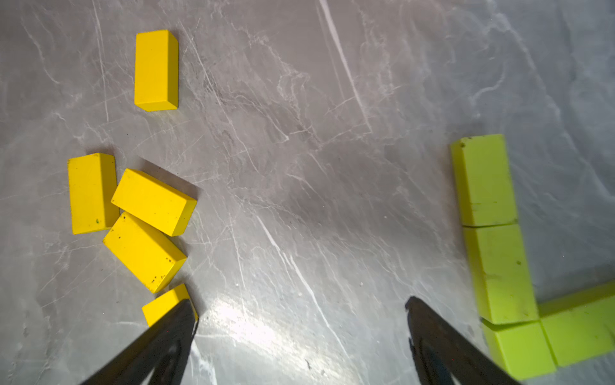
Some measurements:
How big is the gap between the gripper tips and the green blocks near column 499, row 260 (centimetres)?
Estimated at 15 centimetres.

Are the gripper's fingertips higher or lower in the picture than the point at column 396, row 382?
The gripper's fingertips are higher in the picture.

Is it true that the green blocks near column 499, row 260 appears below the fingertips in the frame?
No.

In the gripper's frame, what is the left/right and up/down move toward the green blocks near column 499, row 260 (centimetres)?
It's 14 centimetres to the right and 2 centimetres down in the gripper's frame.

